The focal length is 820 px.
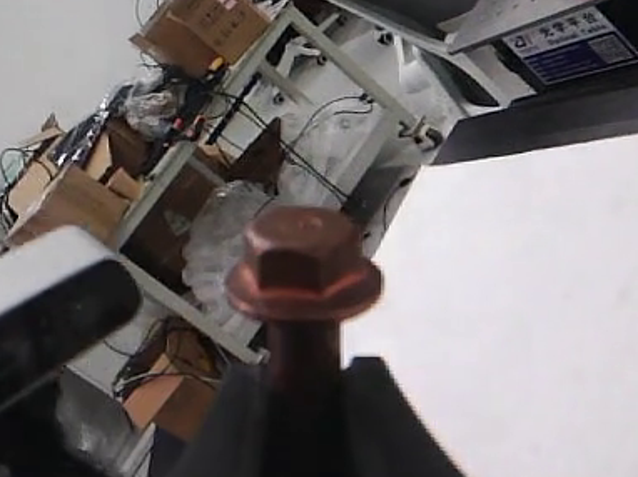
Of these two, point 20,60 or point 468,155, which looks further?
point 20,60

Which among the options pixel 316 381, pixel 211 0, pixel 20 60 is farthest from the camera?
pixel 20 60

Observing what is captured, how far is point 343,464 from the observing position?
110 mm

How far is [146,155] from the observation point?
9.646 ft

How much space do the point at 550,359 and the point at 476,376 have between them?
0.219ft

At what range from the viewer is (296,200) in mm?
3196

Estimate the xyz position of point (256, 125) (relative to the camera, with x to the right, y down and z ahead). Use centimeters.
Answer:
(-26.9, -48.3, 350.3)

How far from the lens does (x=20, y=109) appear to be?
4.258 metres

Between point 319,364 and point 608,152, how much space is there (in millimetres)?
591

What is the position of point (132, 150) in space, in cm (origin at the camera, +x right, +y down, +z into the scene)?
(-66.6, -31.3, 291.6)

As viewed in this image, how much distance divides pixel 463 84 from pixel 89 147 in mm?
1638

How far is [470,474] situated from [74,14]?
423.0 centimetres

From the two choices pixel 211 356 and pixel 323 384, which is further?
pixel 211 356

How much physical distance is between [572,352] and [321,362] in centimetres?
46.8

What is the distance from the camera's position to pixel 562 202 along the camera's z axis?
0.652m

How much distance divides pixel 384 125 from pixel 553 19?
7.824 feet

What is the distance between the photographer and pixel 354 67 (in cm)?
304.8

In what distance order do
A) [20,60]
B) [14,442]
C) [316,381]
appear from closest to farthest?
[316,381]
[14,442]
[20,60]

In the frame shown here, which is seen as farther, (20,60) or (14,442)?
(20,60)

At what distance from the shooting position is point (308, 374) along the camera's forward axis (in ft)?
0.342

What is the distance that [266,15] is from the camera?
2.876 m

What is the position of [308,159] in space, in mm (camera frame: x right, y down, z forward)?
(-44, -320, 3311)

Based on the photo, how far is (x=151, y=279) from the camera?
2.903 m
